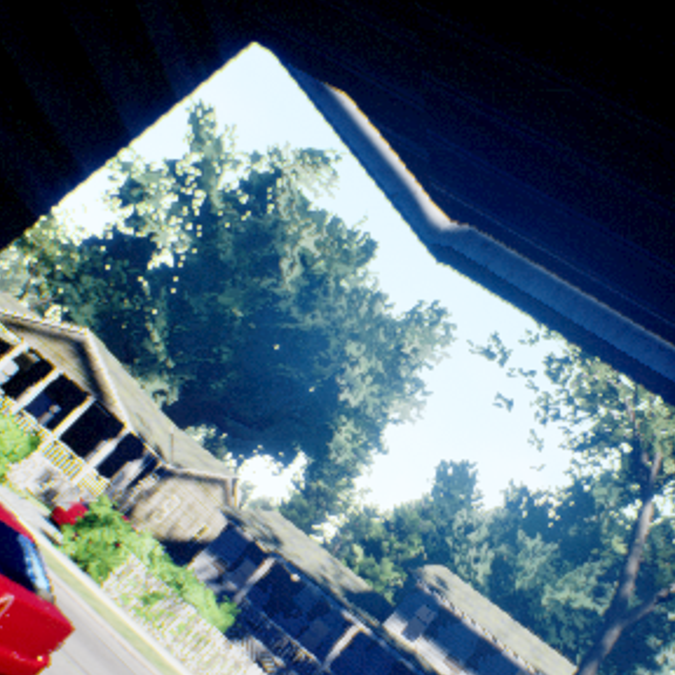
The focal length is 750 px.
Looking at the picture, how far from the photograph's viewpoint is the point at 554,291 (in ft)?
9.54

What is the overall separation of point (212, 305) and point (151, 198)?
1157 centimetres

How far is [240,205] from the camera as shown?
7750cm

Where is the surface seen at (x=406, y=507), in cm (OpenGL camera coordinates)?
(536, -1287, -5559)

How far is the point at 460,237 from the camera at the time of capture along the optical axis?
3.11 meters

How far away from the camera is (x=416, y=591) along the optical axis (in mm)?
36649

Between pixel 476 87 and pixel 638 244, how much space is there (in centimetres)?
74

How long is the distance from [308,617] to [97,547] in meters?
17.7

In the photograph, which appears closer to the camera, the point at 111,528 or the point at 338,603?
the point at 111,528

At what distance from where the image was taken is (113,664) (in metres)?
14.7

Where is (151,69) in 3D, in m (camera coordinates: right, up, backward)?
(-0.66, 0.98, -3.06)

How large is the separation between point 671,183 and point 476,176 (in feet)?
2.76

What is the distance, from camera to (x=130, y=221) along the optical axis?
251ft

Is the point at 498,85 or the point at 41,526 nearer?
the point at 498,85

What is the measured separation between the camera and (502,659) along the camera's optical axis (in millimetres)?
34132

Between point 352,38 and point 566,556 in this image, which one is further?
point 566,556

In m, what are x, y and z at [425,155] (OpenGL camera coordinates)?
(0.36, 0.70, -3.02)

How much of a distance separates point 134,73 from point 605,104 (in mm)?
1739

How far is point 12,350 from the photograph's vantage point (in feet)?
139

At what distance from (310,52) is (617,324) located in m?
1.59

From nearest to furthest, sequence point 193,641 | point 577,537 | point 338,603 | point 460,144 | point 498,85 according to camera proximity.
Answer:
point 498,85
point 460,144
point 193,641
point 338,603
point 577,537

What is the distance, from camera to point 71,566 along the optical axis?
21.2 meters

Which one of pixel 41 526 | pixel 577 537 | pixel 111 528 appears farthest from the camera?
pixel 577 537
